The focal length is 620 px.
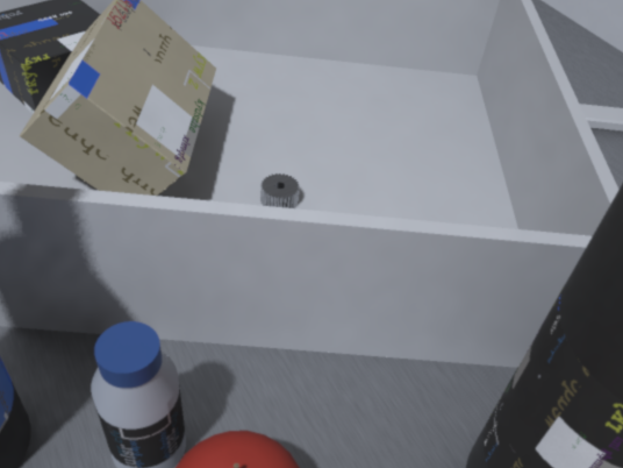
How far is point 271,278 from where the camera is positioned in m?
0.375

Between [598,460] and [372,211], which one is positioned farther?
[372,211]

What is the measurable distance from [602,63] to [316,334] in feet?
1.863

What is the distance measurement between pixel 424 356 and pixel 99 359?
22.2 cm

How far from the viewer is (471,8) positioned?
65.3cm

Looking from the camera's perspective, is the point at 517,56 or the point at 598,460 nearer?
the point at 598,460

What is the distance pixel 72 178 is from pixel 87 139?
0.087m

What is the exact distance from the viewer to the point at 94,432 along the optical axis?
1.218 ft

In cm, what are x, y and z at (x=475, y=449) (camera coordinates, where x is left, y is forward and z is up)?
(-9.6, 35.7, -12.5)

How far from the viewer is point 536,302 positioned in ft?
1.244

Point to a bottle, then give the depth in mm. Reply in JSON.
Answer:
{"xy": [138, 401], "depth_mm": 302}

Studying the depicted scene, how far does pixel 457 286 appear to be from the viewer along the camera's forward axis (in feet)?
1.222

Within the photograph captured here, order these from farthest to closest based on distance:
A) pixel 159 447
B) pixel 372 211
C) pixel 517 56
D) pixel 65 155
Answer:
1. pixel 517 56
2. pixel 372 211
3. pixel 65 155
4. pixel 159 447

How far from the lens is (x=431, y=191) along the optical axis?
1.815ft

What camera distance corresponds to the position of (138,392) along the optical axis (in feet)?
0.987

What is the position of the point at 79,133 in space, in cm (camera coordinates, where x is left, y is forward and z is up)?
(16.4, 44.7, 7.1)

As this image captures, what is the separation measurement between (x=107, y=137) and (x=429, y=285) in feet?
0.818

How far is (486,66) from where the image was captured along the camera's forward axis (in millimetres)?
671

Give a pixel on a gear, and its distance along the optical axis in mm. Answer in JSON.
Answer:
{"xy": [279, 191], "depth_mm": 511}

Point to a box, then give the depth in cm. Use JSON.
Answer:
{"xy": [124, 103], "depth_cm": 45.4}
